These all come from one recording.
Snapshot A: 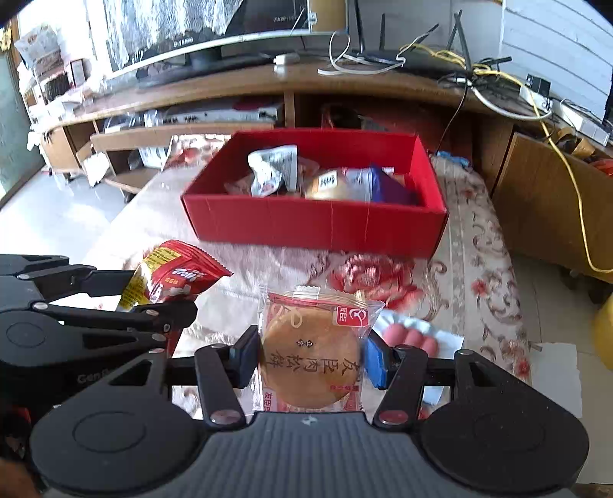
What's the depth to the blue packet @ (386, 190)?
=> 12 inches
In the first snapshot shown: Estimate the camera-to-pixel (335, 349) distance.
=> 5 inches
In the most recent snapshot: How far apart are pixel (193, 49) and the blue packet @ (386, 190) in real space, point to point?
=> 27 inches
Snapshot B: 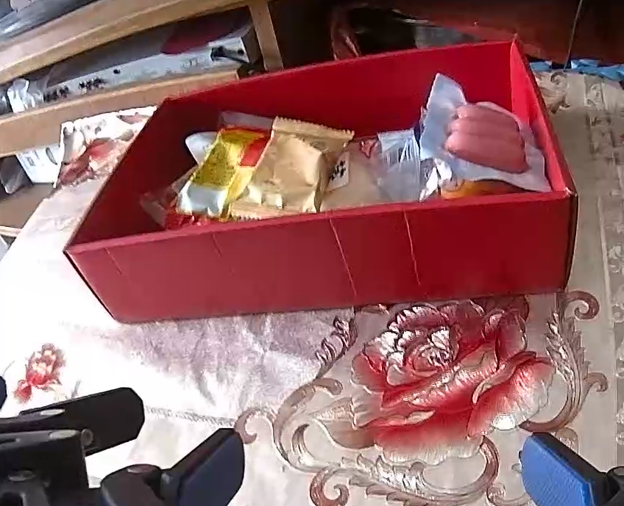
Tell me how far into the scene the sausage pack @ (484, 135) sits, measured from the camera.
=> 11 inches
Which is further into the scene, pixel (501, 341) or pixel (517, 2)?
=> pixel (517, 2)
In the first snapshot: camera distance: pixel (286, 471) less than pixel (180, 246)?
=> yep
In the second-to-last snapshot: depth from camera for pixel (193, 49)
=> 22 inches
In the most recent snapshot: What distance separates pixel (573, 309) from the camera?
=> 10 inches
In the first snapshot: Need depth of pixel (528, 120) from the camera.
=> 13 inches
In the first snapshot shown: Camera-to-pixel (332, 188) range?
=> 12 inches
